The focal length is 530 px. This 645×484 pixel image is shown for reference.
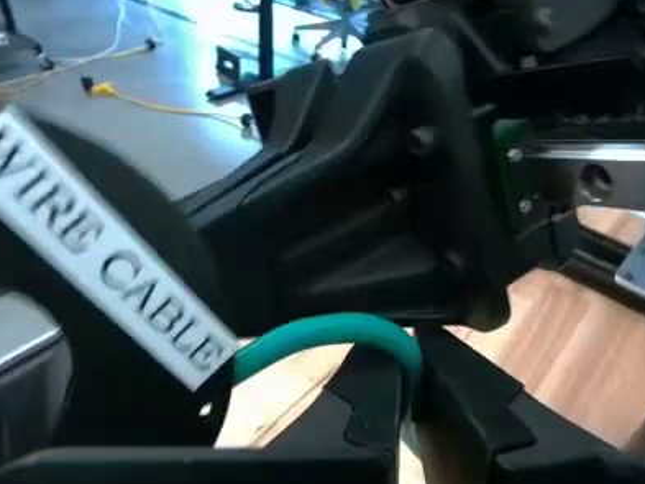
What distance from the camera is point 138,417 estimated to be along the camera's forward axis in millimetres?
74

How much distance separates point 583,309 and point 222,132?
2.32 metres

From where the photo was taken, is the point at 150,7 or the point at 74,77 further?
the point at 150,7

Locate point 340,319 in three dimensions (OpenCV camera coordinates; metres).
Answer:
(0.003, 0.013, 0.089)

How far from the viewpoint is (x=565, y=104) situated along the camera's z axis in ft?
0.32

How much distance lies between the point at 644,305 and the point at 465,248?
18.33 inches

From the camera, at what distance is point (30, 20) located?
371.6 cm

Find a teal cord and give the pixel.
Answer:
[325,335]

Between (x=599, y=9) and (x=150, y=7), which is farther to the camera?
(x=150, y=7)

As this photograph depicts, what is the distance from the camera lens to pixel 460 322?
0.370 feet

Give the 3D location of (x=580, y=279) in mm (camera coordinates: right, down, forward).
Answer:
(255, 37, 511)

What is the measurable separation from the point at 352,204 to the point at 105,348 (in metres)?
0.06

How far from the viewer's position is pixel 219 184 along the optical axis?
0.390 feet

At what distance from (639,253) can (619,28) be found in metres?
0.47

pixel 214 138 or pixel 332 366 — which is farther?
pixel 214 138

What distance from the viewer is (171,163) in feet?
7.62

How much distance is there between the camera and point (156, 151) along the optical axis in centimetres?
239.4

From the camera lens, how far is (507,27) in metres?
0.11
